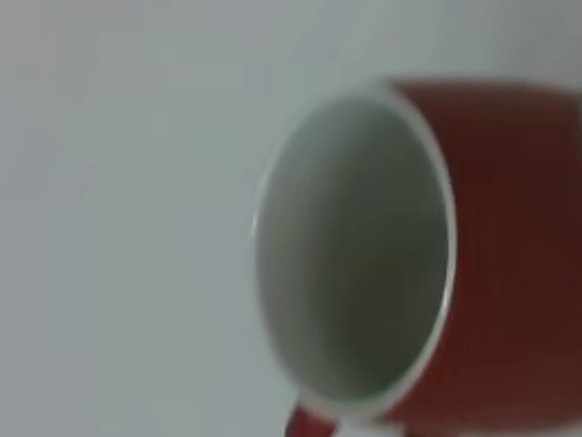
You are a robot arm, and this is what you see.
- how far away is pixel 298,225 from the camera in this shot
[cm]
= 35.2
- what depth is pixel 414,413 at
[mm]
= 310
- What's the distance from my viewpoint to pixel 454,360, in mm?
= 299
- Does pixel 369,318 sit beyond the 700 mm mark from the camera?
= No.
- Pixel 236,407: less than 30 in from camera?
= Yes.
